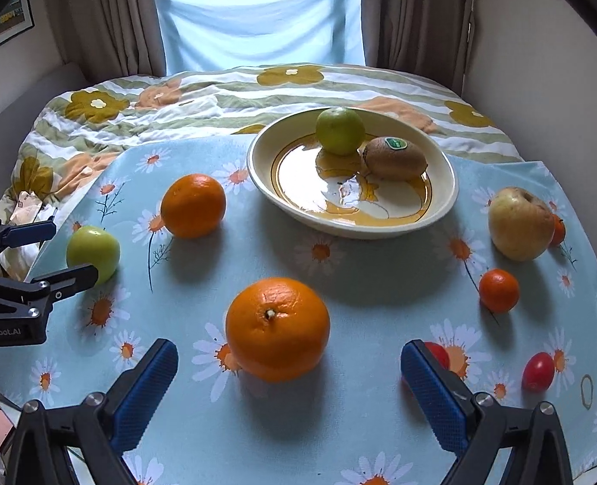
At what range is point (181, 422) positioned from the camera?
0.130 metres

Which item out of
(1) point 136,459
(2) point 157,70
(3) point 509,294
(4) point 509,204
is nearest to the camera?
(1) point 136,459

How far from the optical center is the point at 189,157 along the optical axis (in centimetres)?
29.9

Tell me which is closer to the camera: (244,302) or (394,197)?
(244,302)

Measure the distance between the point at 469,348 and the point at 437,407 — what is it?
115 mm

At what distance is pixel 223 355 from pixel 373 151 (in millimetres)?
213

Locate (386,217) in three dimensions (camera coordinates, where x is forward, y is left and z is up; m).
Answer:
(0.218, -0.075, 0.022)

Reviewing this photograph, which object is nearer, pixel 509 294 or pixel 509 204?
pixel 509 294

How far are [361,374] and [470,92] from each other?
1467mm

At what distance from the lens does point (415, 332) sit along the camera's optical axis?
0.541 ft

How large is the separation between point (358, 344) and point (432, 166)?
0.195m

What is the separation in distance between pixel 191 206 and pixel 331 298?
0.125 metres

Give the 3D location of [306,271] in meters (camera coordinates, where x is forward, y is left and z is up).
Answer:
(0.197, -0.006, -0.022)

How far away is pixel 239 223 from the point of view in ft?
0.748

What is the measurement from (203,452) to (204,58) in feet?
5.479

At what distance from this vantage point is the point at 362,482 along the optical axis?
0.105m

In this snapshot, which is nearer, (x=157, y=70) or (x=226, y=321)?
(x=226, y=321)

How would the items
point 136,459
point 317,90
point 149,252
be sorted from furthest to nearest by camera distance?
point 317,90 → point 149,252 → point 136,459

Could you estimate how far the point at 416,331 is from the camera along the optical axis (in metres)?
0.165

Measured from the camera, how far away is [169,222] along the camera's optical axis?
0.194 m

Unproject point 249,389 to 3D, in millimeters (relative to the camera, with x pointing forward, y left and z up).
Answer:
(146, 31, -92)

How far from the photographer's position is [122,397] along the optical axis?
0.059 meters

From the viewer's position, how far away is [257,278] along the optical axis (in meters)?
0.195
